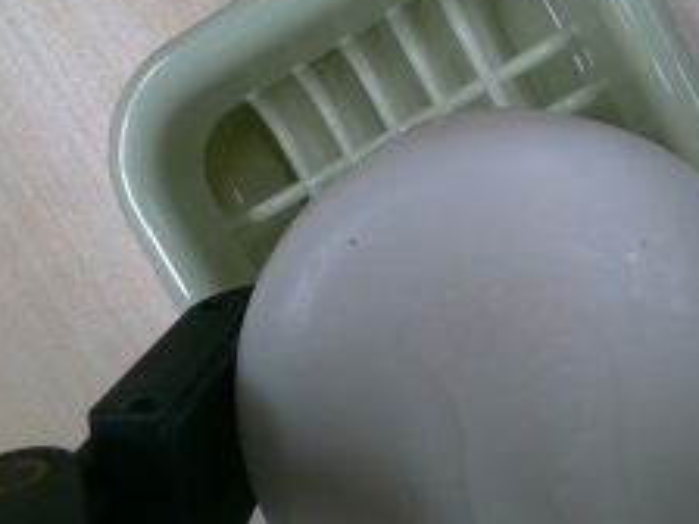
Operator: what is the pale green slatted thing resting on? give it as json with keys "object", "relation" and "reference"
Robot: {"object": "pale green slatted thing", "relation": "on", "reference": "light beige surface"}
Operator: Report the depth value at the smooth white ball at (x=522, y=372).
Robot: 7 centimeters
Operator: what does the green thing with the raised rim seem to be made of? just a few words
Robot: shiny molded plastic
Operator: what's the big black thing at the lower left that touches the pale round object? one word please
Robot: gripper
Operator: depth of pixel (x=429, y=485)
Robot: 7 centimeters
